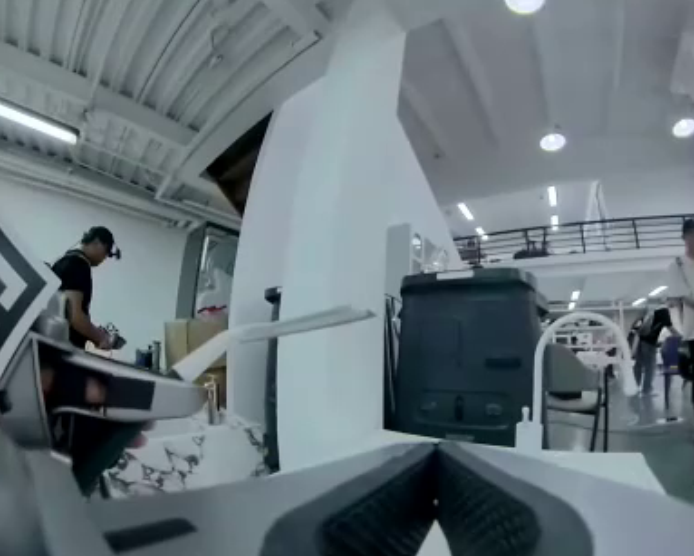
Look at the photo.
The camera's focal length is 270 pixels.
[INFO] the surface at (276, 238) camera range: 1498 mm
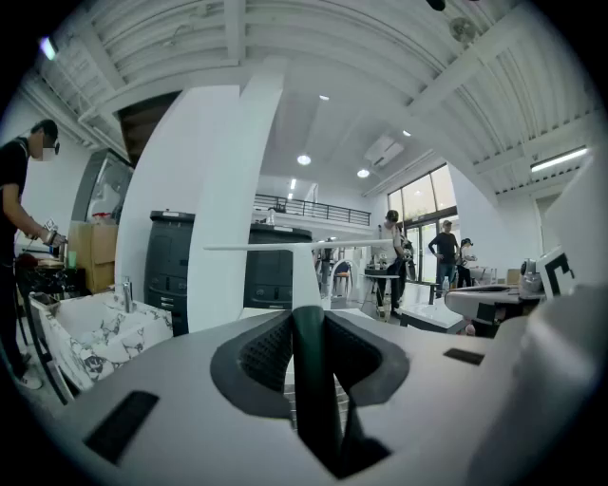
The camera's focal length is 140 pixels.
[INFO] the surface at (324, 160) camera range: 6060 mm
